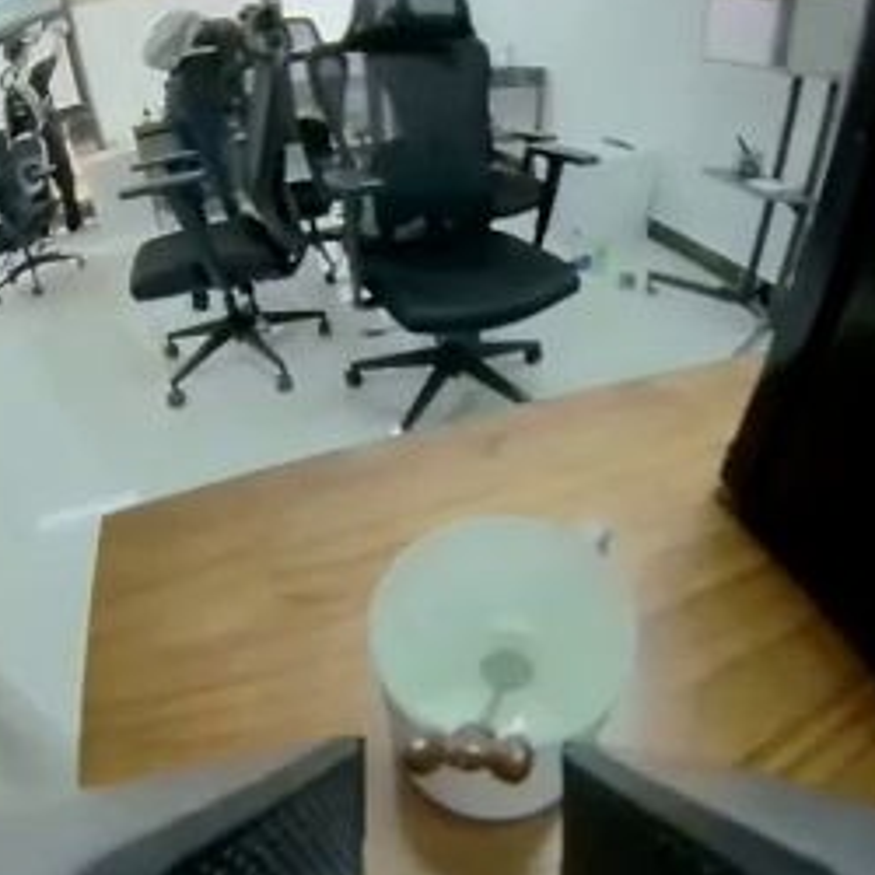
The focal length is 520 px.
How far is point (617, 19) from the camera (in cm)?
227.0
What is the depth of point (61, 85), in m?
3.064
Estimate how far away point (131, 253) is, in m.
3.015
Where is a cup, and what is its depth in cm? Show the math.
Pixel: (502, 628)
Edges: (376, 668), (631, 668)
Size in pixels = 631 − 376 = 255 px
Physical size ≈ 7.3 cm
Distance from the camera = focal length × physical size / size in pixels = 520 × 7.3 / 255 = 14.9 cm
